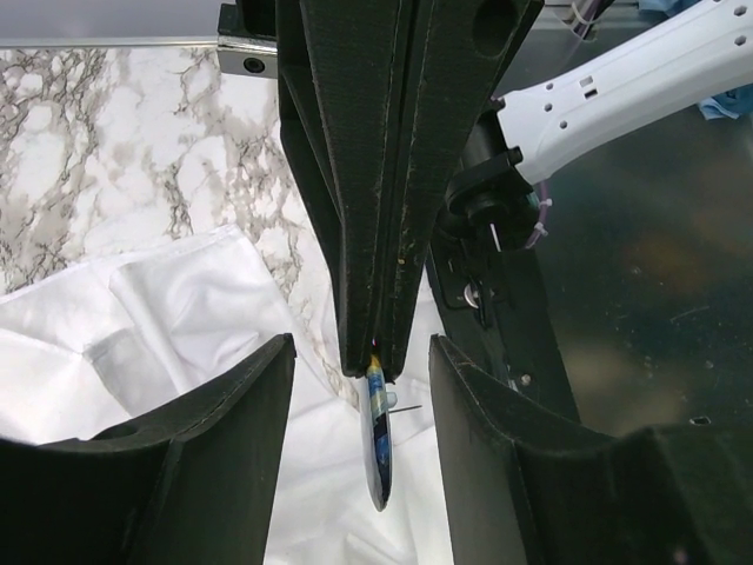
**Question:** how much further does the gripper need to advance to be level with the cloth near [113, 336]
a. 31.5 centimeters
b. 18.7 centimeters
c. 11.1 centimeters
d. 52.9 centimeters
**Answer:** c

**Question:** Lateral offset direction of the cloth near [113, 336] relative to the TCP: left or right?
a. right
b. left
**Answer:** b

